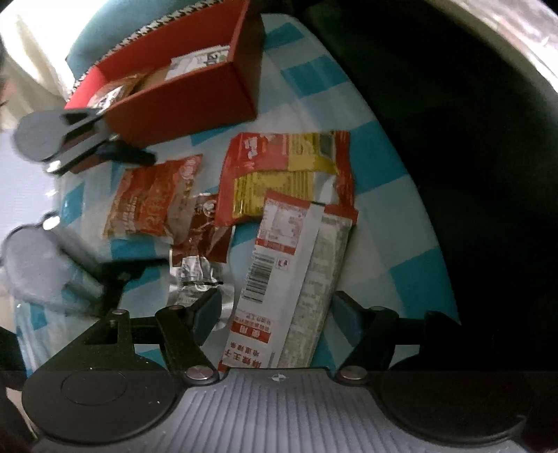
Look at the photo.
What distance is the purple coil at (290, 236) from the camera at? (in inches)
Purple coil not visible.
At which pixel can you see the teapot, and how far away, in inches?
Not found.
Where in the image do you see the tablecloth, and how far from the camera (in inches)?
(384, 167), 6.9 inches
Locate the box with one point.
(181, 87)
